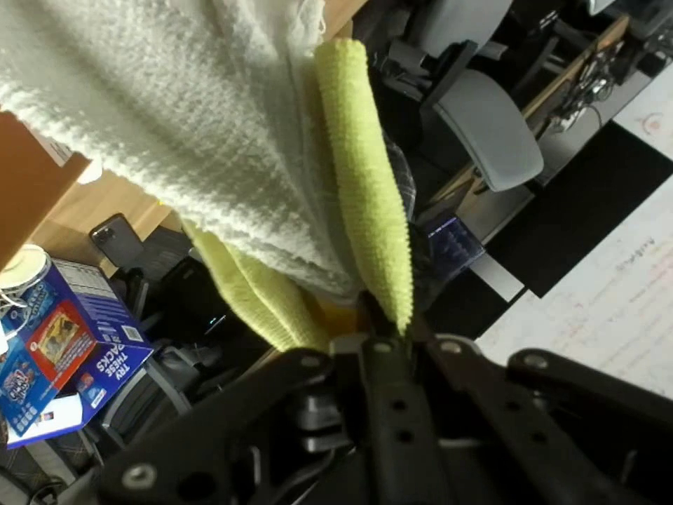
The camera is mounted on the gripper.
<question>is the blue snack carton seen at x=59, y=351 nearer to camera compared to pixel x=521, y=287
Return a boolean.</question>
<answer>True</answer>
